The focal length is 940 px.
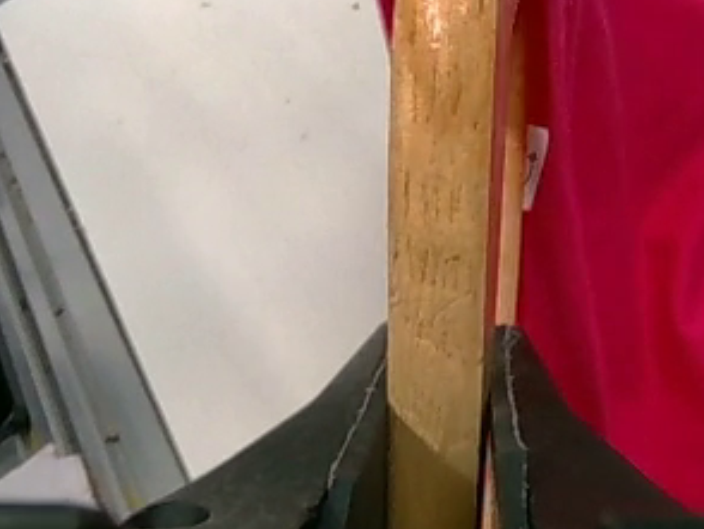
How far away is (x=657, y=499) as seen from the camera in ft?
0.254

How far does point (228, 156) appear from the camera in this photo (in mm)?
552

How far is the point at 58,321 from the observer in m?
0.538

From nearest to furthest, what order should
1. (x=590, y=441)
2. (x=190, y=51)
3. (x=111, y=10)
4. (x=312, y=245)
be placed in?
(x=590, y=441) → (x=312, y=245) → (x=190, y=51) → (x=111, y=10)

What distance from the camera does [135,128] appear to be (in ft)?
1.972

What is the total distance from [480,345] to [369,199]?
0.386 meters

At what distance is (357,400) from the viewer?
0.110 meters

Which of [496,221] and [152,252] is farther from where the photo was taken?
[152,252]

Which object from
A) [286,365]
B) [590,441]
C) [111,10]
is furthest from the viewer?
[111,10]

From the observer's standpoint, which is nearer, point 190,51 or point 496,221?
point 496,221

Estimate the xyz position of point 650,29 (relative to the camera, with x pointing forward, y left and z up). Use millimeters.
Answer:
(255, -84, 66)

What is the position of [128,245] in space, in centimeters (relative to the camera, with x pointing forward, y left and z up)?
(54.3, 12.2, 1.1)

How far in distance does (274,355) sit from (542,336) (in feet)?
0.818

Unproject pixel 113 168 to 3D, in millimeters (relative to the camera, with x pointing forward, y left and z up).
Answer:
(587, 140, 58)

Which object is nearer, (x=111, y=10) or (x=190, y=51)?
(x=190, y=51)

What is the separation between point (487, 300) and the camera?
107mm

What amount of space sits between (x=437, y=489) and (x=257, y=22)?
54.5 centimetres

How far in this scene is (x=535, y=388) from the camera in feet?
0.366

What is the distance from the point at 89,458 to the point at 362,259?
0.529ft

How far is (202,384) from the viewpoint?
465 millimetres

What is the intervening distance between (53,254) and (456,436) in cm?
50.1

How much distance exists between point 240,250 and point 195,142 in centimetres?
9.8

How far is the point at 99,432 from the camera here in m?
0.481
